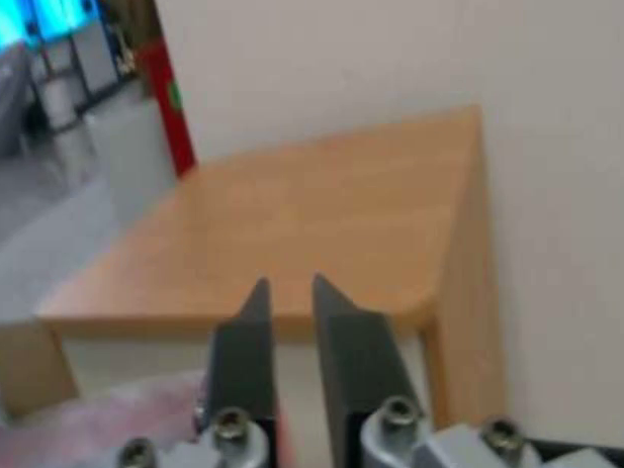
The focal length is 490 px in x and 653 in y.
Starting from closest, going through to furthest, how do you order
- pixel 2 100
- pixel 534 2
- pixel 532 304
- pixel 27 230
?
pixel 534 2 → pixel 532 304 → pixel 27 230 → pixel 2 100

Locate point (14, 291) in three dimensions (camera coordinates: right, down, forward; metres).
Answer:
(-1.262, 0.181, 1.949)

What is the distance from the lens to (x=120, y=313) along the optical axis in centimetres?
43.2

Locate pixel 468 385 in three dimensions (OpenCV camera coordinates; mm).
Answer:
(125, 92, 408)

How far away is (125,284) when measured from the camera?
18.95 inches

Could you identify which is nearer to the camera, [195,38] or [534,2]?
[534,2]

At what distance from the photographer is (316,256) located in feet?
1.338

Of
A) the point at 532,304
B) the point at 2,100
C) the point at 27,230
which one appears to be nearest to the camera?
the point at 532,304

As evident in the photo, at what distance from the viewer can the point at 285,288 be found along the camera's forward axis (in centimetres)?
38.0

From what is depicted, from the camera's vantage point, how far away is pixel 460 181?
0.446 m

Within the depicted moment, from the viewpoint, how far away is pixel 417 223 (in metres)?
0.402

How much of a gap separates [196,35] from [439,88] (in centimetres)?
34.0

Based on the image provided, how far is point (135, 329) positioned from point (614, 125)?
0.536 meters

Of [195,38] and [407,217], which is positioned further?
[195,38]

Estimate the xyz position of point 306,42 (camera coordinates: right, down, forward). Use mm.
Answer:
(-8, -187, 655)

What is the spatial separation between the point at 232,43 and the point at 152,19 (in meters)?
0.542

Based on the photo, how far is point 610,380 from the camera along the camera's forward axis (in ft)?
2.266

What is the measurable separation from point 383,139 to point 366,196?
0.137m

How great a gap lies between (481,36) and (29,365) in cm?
104.9

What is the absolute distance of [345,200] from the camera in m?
0.484

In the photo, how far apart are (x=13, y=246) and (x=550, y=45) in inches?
103.22

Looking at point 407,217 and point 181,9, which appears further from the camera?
point 181,9

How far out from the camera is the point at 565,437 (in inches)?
29.18
